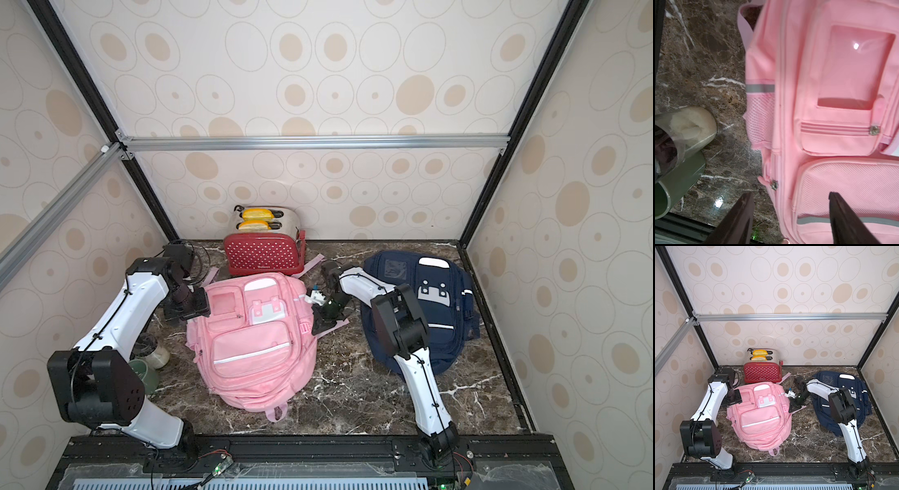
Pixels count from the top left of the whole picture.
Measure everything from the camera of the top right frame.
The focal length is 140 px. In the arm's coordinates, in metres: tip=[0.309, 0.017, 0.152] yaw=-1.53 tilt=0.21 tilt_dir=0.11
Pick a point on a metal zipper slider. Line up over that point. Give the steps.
Metal zipper slider: at (774, 185)
Going straight down, the gripper lands at: (791, 149)
Gap right in the image ≈ -0.024 m
Gap up in the image ≈ -0.050 m
Image right, in the arm's axes = (cos(yaw), sin(yaw)) = (cos(-1.53), sin(-1.53)) = (0.041, -0.999)
Image up, in the arm's axes = (-sin(yaw), cos(yaw)) = (0.999, 0.041)
Move = gap right × image right + gap up × image up = -0.024 × (0.041, -0.999) + (-0.050) × (0.999, 0.041) = (-0.051, 0.022) m
Goal = tip + move = (0.309, 0.017) + (-0.051, 0.022) = (0.258, 0.039) m
Distance to move = √((-0.051)² + 0.022²) = 0.056 m
Lined up before the move (within 0.02 m)? 0.056 ≥ 0.02, so no
